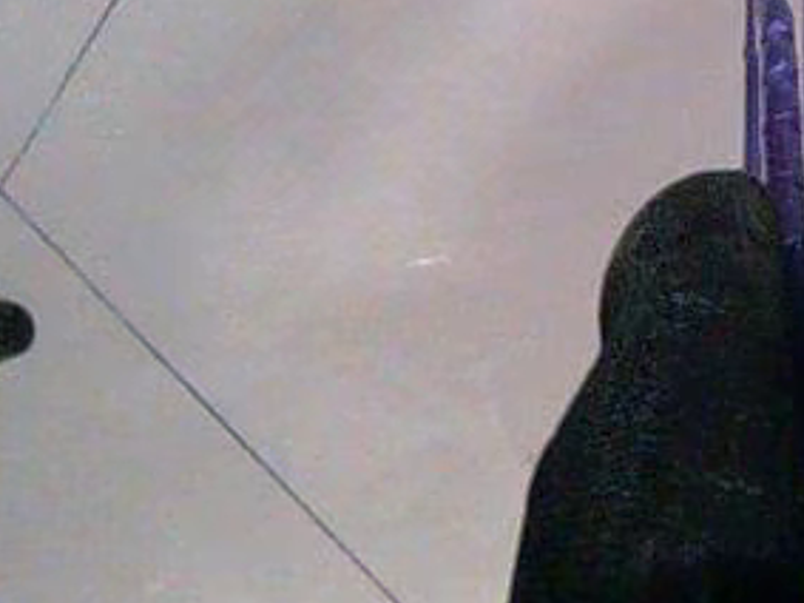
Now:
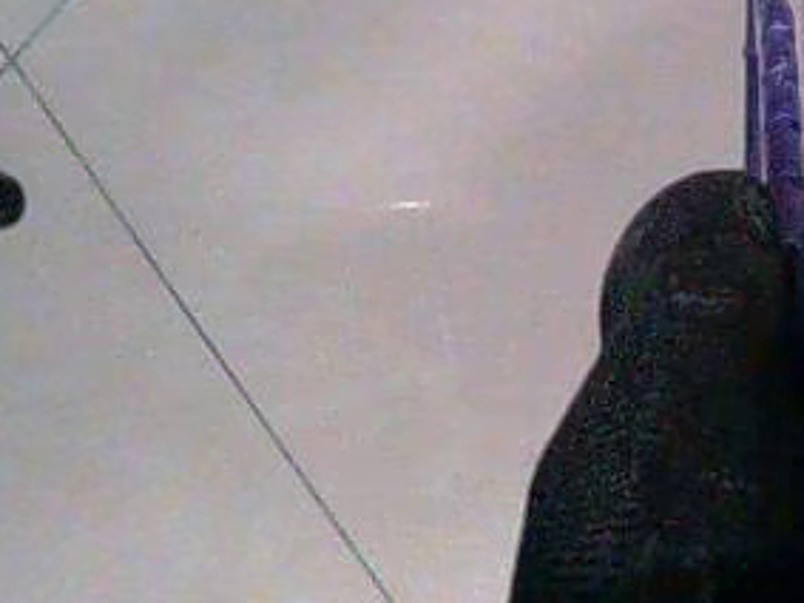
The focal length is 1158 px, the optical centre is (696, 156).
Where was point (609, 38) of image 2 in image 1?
[574, 67]
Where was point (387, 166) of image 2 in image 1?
[380, 230]
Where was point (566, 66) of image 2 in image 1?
[537, 102]
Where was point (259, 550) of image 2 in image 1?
out of view
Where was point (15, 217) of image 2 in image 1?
[27, 341]
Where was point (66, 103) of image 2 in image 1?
[59, 221]
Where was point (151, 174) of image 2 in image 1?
[153, 276]
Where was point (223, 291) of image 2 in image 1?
[240, 379]
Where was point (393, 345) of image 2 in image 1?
[415, 405]
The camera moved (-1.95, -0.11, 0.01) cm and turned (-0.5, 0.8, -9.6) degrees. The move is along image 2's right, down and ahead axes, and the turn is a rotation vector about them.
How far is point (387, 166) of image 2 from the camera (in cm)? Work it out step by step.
Match in image 1: (380, 230)
Lens distortion: small
Corrected for the turn = (380, 230) rotated by (0.5, -0.8, 9.6) degrees = (356, 165)
Shift in x = 356 - 387 = -31 px
Pixels from centre = 356 - 696 = -340 px
Depth = (focal length * move right - pixels from centre * move ahead) / shift = (1158 * (-1.95) - (-340) * 0.01) / (-31) = (-2258.1 - (-3.4)) / (-31) = -2254.7 / (-31) = 72.7 cm
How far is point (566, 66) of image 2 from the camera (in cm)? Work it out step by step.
Match in image 1: (537, 102)
Lens distortion: small
Corrected for the turn = (537, 102) rotated by (0.5, -0.8, 9.6) degrees = (533, 65)
Shift in x = 533 - 566 = -33 px
Pixels from centre = 533 - 696 = -163 px
Depth = (focal length * move right - pixels from centre * move ahead) / shift = (1158 * (-1.95) - (-163) * 0.01) / (-33) = (-2258.1 - (-1.63)) / (-33) = -2256.47 / (-33) = 68.4 cm
